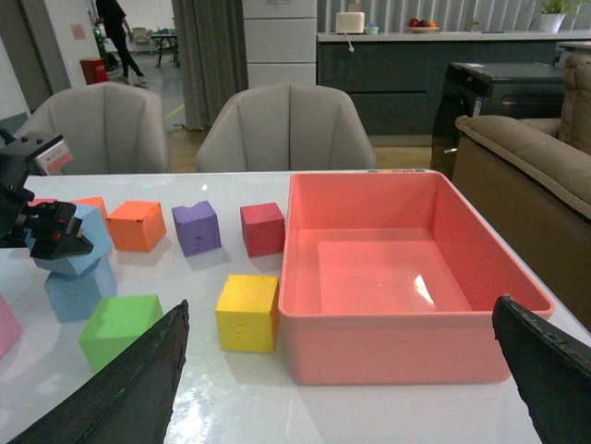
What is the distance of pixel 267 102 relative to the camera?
103.8 centimetres

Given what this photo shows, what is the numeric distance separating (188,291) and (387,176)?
351 millimetres

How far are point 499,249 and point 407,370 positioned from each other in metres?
0.172

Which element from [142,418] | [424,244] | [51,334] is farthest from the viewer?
[424,244]

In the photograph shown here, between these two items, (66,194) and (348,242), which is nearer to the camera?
(348,242)

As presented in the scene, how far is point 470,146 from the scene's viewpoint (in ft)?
5.227

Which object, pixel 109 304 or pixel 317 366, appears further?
pixel 109 304

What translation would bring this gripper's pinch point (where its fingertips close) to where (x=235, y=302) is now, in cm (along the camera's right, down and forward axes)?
(-7.2, 5.9, 29.2)

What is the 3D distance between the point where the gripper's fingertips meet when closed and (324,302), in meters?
0.390

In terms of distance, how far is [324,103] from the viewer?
40.09 inches

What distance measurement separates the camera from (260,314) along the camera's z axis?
37.9 cm

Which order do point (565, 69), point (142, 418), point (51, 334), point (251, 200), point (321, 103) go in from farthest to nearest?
point (565, 69)
point (321, 103)
point (251, 200)
point (51, 334)
point (142, 418)

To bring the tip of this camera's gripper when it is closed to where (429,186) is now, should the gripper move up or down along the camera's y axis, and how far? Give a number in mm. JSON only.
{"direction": "up", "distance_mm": 88}

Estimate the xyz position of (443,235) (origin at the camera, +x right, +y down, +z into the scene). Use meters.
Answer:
(0.225, 0.014, 0.560)

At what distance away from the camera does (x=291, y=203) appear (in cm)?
50.6

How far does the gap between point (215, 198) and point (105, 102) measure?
0.573 m

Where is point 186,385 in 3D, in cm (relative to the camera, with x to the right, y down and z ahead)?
(-11.4, 16.5, 38.0)

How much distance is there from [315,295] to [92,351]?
0.870 ft

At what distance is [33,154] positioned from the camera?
0.345 meters

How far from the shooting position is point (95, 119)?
105.6 cm

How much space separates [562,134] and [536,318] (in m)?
1.709

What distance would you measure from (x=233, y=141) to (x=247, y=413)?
80.3 cm

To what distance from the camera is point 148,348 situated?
80mm

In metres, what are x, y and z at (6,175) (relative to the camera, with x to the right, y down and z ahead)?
(-0.261, -0.046, 0.328)

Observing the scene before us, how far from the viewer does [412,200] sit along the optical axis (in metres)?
0.608

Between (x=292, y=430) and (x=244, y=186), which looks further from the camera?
(x=244, y=186)

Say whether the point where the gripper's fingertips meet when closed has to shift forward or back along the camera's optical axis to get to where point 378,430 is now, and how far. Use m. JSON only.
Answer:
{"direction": "forward", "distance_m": 0.235}
